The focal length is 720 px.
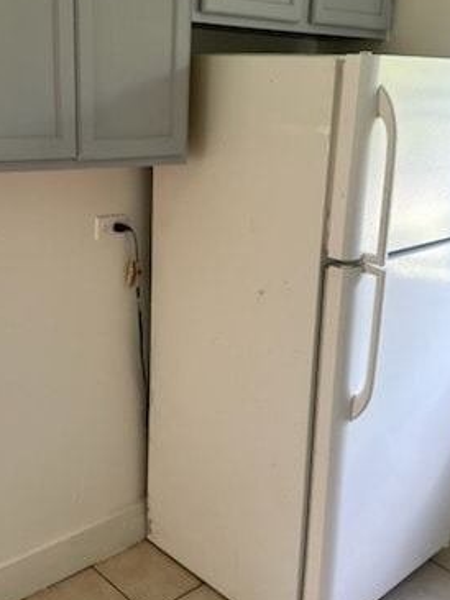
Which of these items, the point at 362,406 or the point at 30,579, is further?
the point at 30,579

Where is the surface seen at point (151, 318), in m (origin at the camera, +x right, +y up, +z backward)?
(-0.23, -0.06, -2.30)

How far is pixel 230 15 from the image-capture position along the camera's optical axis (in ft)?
6.30

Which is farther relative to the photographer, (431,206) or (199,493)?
(199,493)

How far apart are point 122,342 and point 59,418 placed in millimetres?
300

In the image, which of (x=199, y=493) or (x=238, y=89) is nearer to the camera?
(x=238, y=89)

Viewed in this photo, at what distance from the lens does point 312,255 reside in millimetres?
1781

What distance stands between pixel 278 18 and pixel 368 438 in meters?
1.20

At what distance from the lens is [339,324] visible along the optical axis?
1.79 m

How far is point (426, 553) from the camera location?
2383 mm

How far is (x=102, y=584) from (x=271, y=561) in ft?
1.93

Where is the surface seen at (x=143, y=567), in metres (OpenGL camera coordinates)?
(-0.27, -0.87, -2.40)

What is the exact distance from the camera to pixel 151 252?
89.1 inches

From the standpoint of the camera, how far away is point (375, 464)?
79.4 inches

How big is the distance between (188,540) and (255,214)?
1.12m

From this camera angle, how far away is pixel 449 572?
2.46 metres

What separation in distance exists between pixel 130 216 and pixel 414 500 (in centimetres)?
121

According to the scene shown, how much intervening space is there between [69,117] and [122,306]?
780 millimetres

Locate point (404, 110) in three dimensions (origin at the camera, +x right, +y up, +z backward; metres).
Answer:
(0.43, 0.45, -1.72)

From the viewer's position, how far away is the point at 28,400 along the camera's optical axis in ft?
6.93

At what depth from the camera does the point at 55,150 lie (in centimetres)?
162
